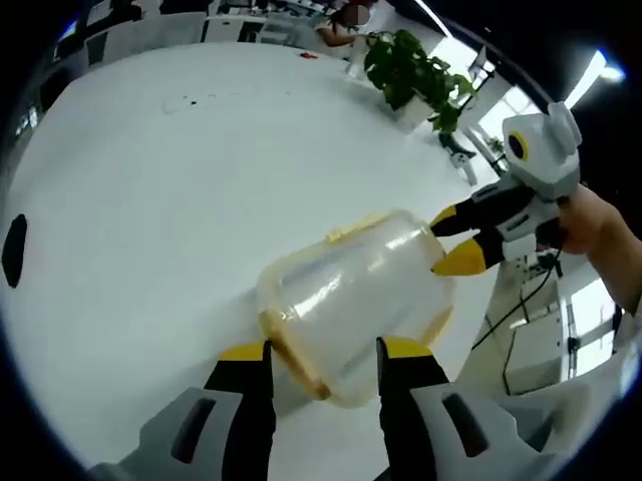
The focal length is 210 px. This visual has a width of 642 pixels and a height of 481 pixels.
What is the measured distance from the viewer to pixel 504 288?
2.039 meters

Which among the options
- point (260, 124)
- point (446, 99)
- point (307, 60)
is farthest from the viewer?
point (307, 60)

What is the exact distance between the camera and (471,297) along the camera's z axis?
31.5 cm

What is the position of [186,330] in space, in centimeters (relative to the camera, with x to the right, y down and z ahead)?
(-11.5, 7.3, 13.6)

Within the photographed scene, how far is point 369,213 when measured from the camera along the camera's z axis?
0.289 metres

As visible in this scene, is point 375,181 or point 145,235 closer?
point 145,235

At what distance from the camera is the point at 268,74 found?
407mm

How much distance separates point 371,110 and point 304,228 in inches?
19.03

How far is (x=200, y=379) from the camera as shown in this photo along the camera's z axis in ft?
0.397

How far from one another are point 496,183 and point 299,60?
0.777 meters

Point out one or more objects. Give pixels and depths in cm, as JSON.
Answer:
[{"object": "white counter", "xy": [150, 180], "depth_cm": 17.4}, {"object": "potted plant", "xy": [411, 72], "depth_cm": 39.9}]

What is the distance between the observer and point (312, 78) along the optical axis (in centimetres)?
49.1

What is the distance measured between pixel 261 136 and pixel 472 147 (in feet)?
4.693

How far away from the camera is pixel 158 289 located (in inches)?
5.46

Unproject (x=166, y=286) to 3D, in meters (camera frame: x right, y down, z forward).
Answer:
(-0.139, 0.039, 0.143)

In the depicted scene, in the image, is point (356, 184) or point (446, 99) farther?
point (446, 99)

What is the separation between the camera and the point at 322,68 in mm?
598

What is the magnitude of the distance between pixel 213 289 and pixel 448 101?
70.8 centimetres
